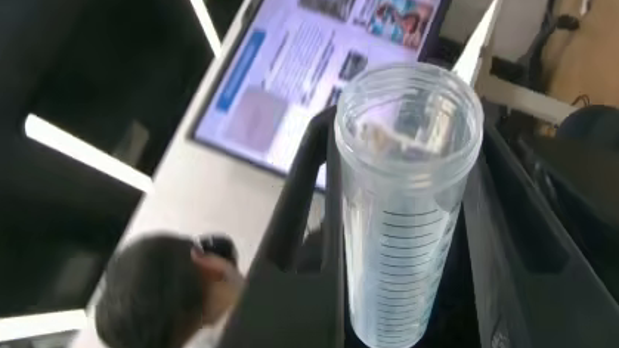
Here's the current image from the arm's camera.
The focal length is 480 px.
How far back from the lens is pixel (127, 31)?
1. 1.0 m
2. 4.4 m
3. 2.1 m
2
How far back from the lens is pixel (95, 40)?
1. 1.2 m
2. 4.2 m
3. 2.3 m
2
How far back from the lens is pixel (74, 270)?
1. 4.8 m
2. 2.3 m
1
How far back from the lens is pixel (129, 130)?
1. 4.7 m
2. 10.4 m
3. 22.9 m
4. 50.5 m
1
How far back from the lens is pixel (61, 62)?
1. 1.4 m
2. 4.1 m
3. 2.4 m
2
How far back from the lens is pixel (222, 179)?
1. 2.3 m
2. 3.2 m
2
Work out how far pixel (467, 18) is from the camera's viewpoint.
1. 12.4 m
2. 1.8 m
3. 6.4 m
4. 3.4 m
4
